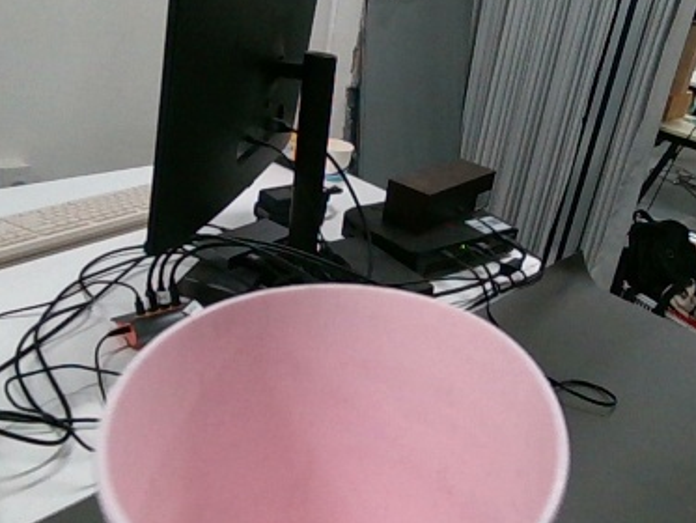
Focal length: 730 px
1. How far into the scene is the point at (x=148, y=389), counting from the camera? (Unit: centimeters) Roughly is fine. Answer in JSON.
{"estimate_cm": 12}
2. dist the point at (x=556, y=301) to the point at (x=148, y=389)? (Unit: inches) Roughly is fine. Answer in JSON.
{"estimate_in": 42}
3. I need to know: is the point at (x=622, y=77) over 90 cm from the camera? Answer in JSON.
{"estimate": true}
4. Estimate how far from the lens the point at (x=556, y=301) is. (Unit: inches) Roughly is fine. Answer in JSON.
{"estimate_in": 44}
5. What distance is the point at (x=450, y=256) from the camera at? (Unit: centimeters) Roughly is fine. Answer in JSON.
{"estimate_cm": 114}
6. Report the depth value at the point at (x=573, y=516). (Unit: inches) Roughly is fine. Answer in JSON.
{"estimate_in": 27}
